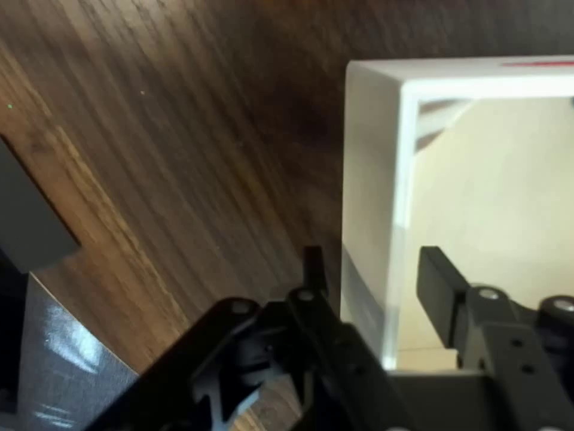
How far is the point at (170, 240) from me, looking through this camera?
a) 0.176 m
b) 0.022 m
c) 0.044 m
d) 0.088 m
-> a
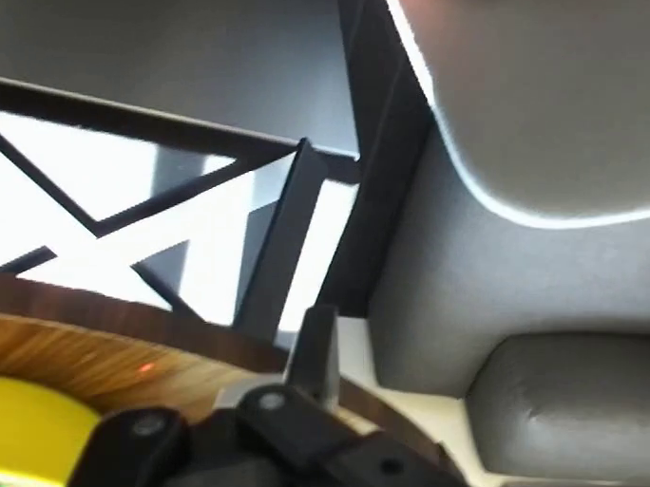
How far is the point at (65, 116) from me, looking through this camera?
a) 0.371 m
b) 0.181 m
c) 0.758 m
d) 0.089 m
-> c
